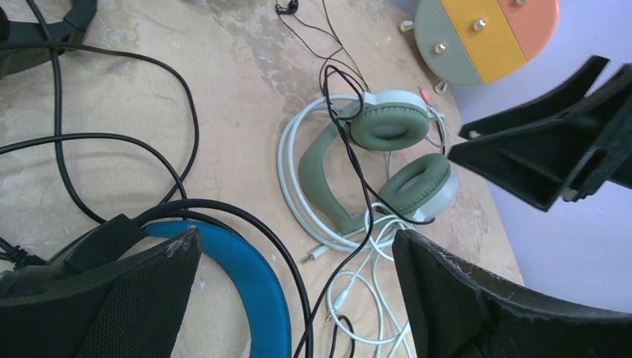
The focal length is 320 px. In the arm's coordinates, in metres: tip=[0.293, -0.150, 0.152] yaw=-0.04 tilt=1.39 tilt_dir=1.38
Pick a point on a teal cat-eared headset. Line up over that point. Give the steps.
Teal cat-eared headset: at (389, 127)
Spot straight below the gripper: (191, 284)
Gap right in the picture: about 0.189 m
Gap up in the picture: about 0.209 m
Picture right, in the arm's axes = (cos(yaw), sin(yaw)) = (cos(-0.04), sin(-0.04)) = (0.999, -0.040)
Picture up, in the arm's axes = (-sin(yaw), cos(yaw)) = (0.040, 0.999)
Move = gap right * picture right + gap up * picture up = 0.189 * (0.999, -0.040) + 0.209 * (0.040, 0.999) = (0.197, 0.201) m
Target = tip + move = (0.293, -0.150) + (0.197, 0.201) = (0.490, 0.051) m
Length of the move = sqrt(0.197^2 + 0.201^2) = 0.281 m
Already lined up (within 0.02 m)? 0.281 >= 0.02, so no
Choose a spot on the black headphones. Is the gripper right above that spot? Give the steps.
Black headphones: at (19, 60)
Spot straight below the gripper: (191, 284)
Gap right in the picture: about -0.139 m
Gap up in the picture: about 0.105 m
Picture right, in the arm's axes = (cos(yaw), sin(yaw)) = (cos(-0.04), sin(-0.04)) = (0.999, -0.040)
Picture up, in the arm's axes = (-sin(yaw), cos(yaw)) = (0.040, 0.999)
Move = gap right * picture right + gap up * picture up = -0.139 * (0.999, -0.040) + 0.105 * (0.040, 0.999) = (-0.135, 0.110) m
Target = tip + move = (0.293, -0.150) + (-0.135, 0.110) = (0.158, -0.040) m
Length of the move = sqrt((-0.135)^2 + 0.110^2) = 0.174 m
Lined up (within 0.02 m)? 0.174 >= 0.02, so no
